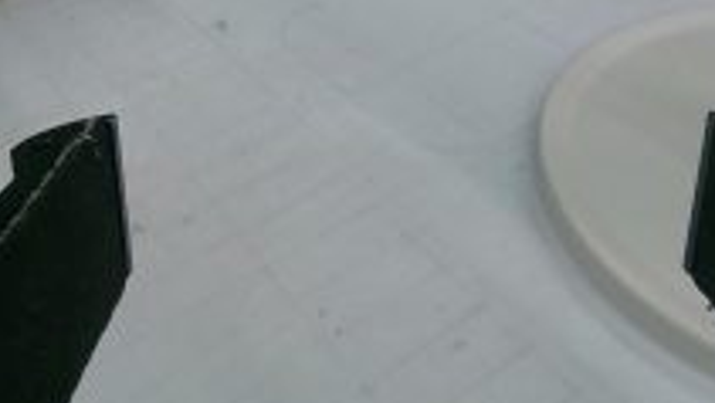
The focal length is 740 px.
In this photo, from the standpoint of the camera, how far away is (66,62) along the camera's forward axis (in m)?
0.364

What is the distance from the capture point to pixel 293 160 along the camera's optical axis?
0.300m

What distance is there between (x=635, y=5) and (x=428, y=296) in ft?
0.688

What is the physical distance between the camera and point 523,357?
229 millimetres

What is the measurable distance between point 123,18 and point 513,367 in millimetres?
283

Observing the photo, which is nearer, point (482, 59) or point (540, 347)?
point (540, 347)

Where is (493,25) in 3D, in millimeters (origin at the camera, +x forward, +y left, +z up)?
(361, -67, 87)

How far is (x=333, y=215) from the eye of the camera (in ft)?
0.906

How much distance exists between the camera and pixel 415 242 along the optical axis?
264 mm

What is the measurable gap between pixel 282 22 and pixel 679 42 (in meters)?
0.189

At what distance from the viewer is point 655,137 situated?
276 mm

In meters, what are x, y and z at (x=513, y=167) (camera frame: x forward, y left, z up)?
(0.288, -0.060, 0.014)

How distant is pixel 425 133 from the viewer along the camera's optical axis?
12.02 inches

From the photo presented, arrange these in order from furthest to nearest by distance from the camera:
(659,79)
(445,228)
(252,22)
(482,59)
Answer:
(252,22)
(482,59)
(659,79)
(445,228)

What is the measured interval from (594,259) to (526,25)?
0.514 feet

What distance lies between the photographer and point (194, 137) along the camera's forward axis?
31.5 cm

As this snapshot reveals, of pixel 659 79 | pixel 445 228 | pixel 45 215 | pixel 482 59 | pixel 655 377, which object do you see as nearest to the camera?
pixel 45 215

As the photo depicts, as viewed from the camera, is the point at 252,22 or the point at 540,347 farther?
the point at 252,22

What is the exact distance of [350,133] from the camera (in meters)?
0.309

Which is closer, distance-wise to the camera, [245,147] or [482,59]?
[245,147]

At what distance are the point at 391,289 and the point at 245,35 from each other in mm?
179

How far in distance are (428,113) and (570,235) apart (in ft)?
0.296

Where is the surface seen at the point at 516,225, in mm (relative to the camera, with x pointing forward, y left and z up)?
(267, -56, -8)
